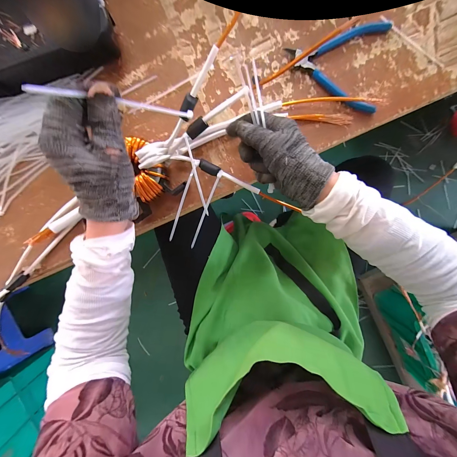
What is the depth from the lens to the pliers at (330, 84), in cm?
30.1
